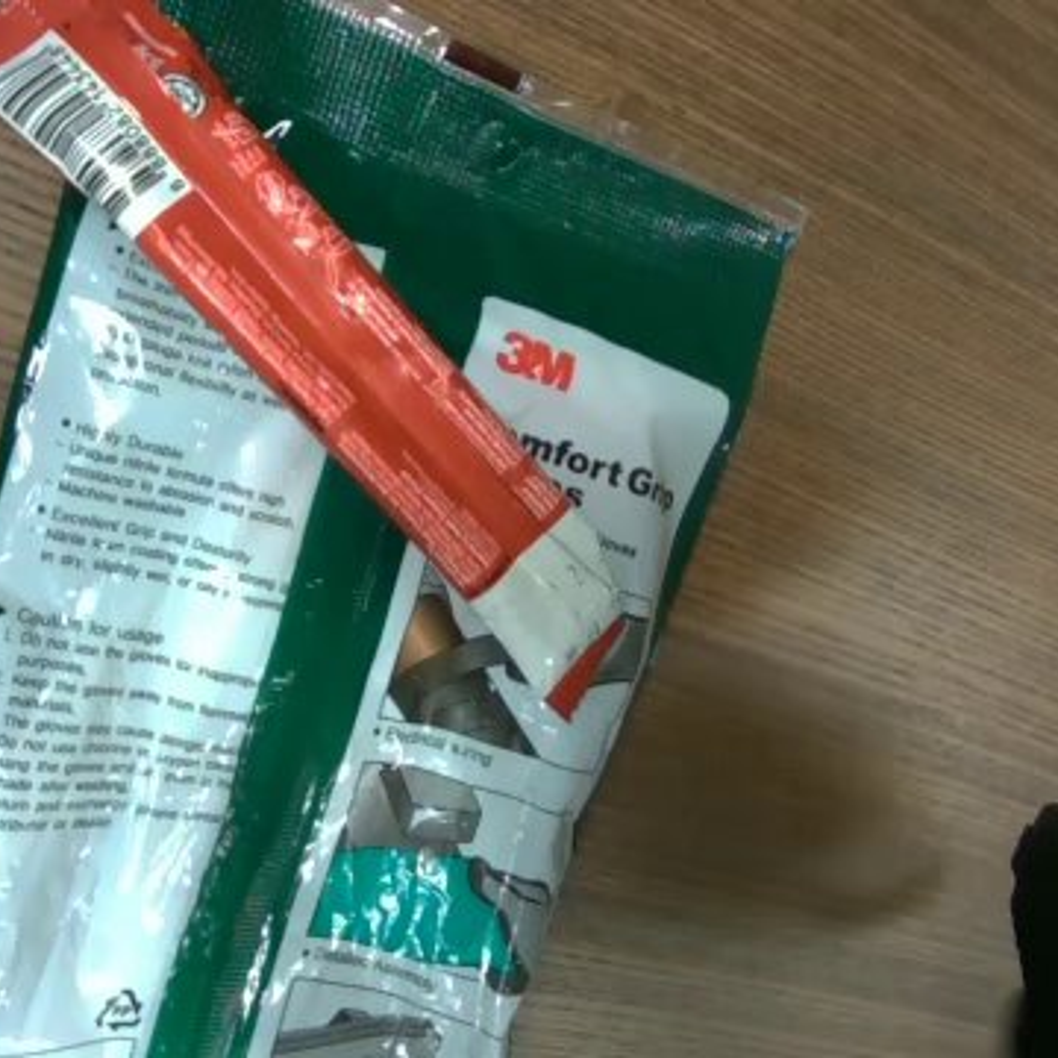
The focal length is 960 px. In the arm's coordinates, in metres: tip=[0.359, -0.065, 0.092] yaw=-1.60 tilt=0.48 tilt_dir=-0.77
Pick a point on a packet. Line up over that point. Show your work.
Packet: pixel (260, 774)
Where the gripper would land: (352, 658)
Offset right in the image ≈ -0.017 m
Offset up in the image ≈ -0.022 m
Image right, in the arm's axes = (cos(yaw), sin(yaw)) = (cos(-1.60), sin(-1.60)) = (-0.029, -1.000)
Image up, in the arm's axes = (-sin(yaw), cos(yaw)) = (1.000, -0.029)
Move = offset right * image right + offset up * image up = -0.017 * (-0.029, -1.000) + (-0.022) * (1.000, -0.029) = (-0.022, 0.018) m
New position = tip + move = (0.359, -0.065) + (-0.022, 0.018) = (0.337, -0.047) m
Length of the move = sqrt((-0.022)^2 + 0.018^2) = 0.028 m
Already lined up (within 0.02 m)? 0.028 >= 0.02, so no
